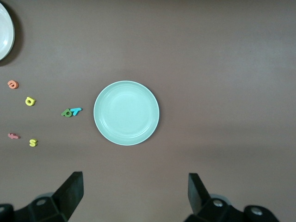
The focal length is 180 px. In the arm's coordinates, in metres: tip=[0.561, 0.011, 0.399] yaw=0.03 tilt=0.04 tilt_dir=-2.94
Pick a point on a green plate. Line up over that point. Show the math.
Green plate: pixel (126, 112)
Going straight down, the gripper lands at: (149, 115)
Offset right in the picture ≈ -0.071 m
Offset up in the picture ≈ 0.008 m
Picture right, in the arm's axes = (cos(yaw), sin(yaw)) = (cos(0.03), sin(0.03)) = (1.000, 0.030)
Picture up, in the arm's axes = (-sin(yaw), cos(yaw)) = (-0.030, 1.000)
Move = offset right × picture right + offset up × picture up = -0.071 × (1.000, 0.030) + 0.008 × (-0.030, 1.000) = (-0.071, 0.006) m
Target = tip + move = (0.561, 0.011) + (-0.071, 0.006) = (0.490, 0.017) m
Length of the move = √((-0.071)² + 0.006²) = 0.071 m
Lined up already (within 0.02 m)? 0.071 ≥ 0.02, so no
